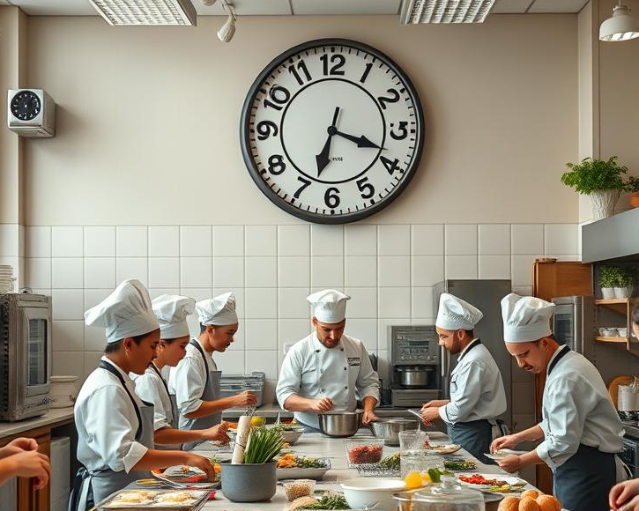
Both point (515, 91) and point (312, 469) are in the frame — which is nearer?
point (312, 469)

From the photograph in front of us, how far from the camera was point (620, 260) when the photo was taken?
566cm

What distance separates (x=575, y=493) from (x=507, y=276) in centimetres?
279

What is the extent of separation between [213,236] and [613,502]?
402cm

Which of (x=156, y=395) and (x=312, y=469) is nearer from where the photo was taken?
(x=312, y=469)

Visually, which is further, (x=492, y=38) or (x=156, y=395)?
(x=492, y=38)

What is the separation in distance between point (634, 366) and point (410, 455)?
334 cm

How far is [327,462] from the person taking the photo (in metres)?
3.42

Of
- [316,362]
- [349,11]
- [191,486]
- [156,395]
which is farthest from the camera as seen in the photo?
[349,11]

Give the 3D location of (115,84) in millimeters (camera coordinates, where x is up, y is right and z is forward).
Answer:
(1207, -1435, 6235)

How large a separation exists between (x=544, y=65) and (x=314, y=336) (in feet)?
8.65

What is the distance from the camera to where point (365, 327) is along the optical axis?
6.12 metres

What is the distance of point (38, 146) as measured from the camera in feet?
20.3

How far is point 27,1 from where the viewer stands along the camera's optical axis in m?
6.00

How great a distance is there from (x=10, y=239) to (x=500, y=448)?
3903 millimetres

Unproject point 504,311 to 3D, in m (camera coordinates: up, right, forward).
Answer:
(-0.25, 0.83, 3.92)

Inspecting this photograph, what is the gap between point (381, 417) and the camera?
18.0 feet

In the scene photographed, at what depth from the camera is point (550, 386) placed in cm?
348

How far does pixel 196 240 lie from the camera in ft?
20.2

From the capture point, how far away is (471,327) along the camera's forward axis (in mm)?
4849

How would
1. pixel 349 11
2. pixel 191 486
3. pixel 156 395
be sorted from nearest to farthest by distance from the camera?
pixel 191 486, pixel 156 395, pixel 349 11

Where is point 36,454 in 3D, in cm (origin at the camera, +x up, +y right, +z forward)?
(-50, -71, 218)

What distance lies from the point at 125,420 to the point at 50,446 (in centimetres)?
240
